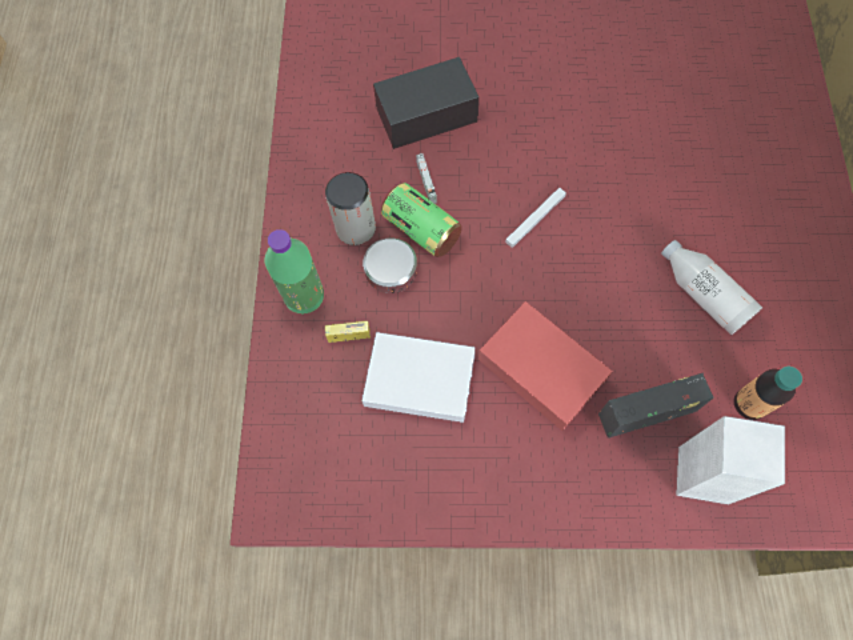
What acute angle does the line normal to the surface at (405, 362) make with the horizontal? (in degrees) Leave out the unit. 90
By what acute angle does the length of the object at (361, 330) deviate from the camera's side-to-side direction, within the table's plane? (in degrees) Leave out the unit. 6
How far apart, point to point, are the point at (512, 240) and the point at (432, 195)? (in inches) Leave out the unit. 6
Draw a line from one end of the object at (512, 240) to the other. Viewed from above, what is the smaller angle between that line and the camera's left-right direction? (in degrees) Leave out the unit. 46
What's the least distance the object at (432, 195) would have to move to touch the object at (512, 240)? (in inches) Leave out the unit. 5
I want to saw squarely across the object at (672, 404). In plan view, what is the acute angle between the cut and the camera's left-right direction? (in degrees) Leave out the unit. 77
